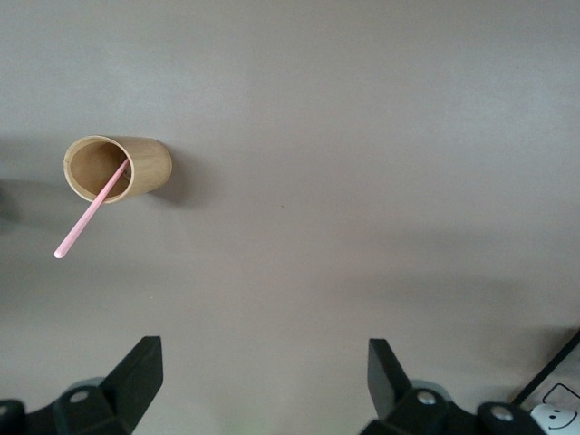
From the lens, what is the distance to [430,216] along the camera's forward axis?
1.750ft

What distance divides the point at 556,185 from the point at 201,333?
1.975 ft

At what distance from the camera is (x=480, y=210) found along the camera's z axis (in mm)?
530

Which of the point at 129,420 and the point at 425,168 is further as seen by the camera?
the point at 425,168

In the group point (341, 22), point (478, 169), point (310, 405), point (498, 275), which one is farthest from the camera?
point (310, 405)

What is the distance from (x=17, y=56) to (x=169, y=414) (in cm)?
61.8

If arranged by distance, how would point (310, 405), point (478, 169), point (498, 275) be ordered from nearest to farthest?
point (478, 169)
point (498, 275)
point (310, 405)

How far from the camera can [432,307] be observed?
0.565 metres

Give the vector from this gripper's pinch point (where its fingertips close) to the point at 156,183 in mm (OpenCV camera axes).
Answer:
(-180, -109, 328)

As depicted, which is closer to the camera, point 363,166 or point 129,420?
point 129,420

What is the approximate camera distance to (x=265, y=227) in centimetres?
54.2

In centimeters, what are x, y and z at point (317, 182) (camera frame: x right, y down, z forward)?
(3.8, -5.4, 52.6)

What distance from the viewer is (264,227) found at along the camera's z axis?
54.2 centimetres

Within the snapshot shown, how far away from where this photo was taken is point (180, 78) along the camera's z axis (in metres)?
0.498

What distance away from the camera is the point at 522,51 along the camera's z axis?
1.581 ft

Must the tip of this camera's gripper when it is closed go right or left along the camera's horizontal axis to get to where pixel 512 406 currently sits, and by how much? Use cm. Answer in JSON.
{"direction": "right", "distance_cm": 7.4}

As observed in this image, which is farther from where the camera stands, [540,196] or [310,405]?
[310,405]

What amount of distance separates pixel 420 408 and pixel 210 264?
488 mm

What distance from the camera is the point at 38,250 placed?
55.9cm

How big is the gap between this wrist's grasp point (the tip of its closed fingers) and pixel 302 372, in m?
0.477

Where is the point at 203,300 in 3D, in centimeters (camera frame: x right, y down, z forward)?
(-14.5, 13.3, 57.1)

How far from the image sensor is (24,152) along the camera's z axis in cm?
52.6

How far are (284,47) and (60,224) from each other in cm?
43.7

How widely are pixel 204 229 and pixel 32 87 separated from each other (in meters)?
0.322

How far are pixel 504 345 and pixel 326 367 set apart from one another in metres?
0.297

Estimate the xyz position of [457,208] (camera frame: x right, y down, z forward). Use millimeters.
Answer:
(250, -15, 530)

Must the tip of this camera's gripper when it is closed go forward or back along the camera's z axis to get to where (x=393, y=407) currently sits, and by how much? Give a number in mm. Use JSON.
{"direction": "back", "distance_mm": 52}
